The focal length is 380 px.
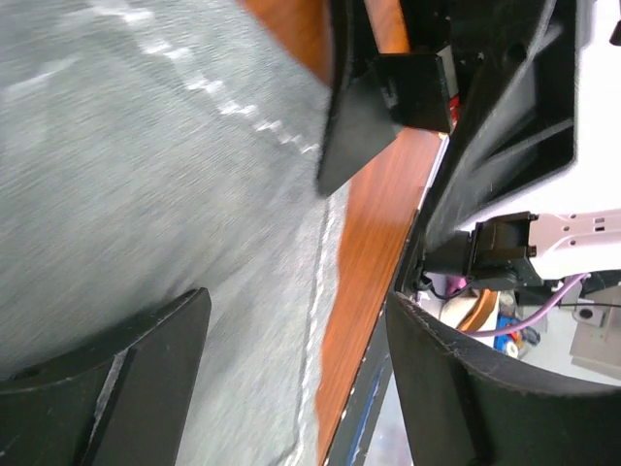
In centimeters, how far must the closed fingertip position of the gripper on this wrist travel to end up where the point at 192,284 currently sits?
4.0

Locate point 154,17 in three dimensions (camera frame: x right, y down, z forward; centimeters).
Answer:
(-5.1, -6.9, 11.8)

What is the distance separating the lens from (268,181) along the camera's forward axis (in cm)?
18.2

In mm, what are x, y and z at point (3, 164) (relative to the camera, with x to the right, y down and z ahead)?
(-73, -17, 88)

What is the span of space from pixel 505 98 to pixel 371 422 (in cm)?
37.4

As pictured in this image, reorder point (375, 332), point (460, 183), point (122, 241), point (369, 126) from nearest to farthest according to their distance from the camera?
point (122, 241), point (460, 183), point (369, 126), point (375, 332)

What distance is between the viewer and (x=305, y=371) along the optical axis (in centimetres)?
24.2

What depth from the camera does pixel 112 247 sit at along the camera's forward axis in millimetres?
113

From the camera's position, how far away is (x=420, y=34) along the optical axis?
0.209 m

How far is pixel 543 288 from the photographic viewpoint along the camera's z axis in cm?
45.8

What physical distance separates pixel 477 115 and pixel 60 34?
14.0cm

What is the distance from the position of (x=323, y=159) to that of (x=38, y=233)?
15.7 centimetres

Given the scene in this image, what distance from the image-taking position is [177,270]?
0.137m

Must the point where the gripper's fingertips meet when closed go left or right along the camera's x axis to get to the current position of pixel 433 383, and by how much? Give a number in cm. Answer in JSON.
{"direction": "right", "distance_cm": 3.6}

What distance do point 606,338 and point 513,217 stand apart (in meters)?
0.588

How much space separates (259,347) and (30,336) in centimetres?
11.2

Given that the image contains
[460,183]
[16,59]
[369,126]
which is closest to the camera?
[16,59]

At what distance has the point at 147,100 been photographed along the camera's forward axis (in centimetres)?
11.9

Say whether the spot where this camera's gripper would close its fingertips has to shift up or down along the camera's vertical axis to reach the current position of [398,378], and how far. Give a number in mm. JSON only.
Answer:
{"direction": "down", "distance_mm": 23}

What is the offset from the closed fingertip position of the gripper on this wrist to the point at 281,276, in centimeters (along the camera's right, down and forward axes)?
(-1.1, -0.3, 5.6)

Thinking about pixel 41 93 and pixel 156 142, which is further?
pixel 156 142

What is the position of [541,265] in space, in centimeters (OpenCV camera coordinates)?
(24.8, 3.2, 41.3)

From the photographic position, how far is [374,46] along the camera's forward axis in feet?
0.698

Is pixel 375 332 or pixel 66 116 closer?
pixel 66 116

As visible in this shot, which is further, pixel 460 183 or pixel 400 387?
pixel 460 183

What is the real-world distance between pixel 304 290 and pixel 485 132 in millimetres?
132

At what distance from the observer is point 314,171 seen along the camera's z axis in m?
0.222
